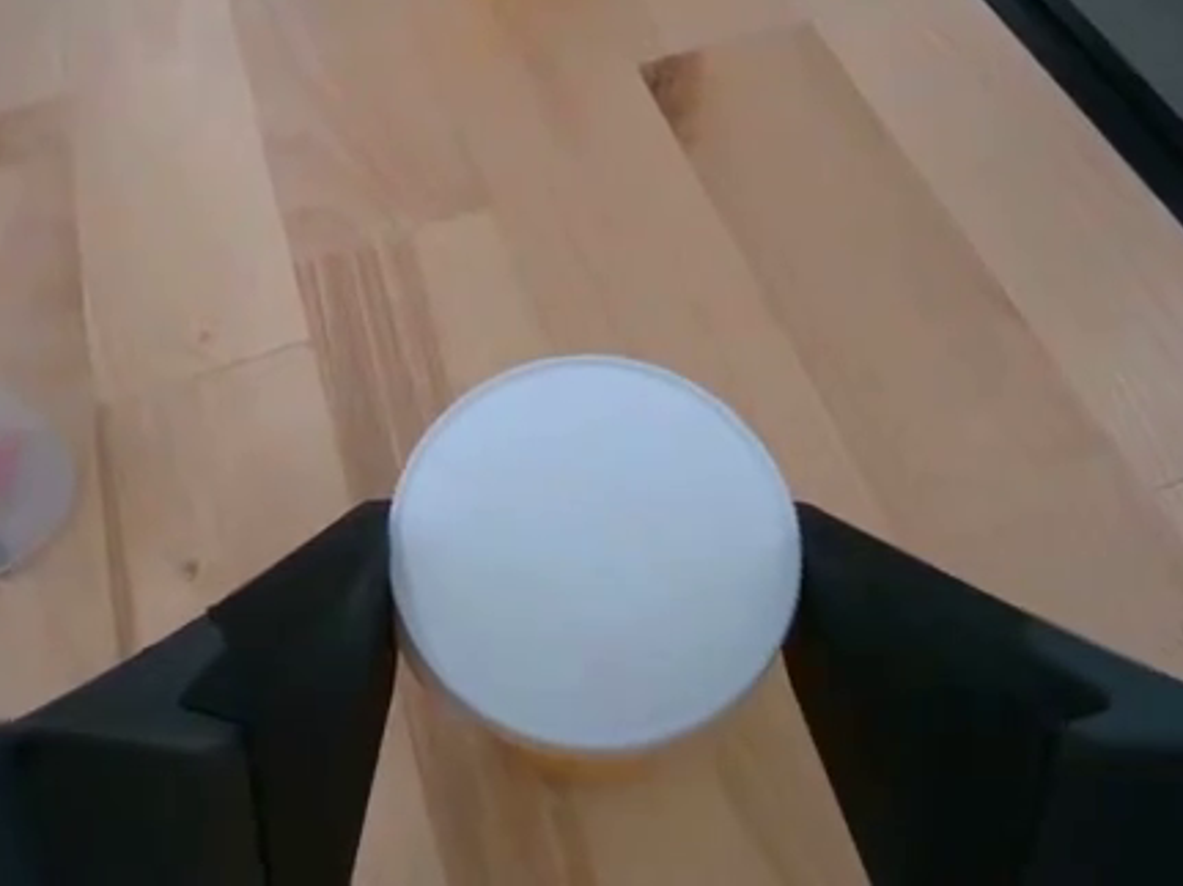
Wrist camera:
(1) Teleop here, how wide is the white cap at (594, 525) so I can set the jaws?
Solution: My estimate is 4.2 centimetres.
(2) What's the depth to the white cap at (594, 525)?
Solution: Depth: 9.3 centimetres.
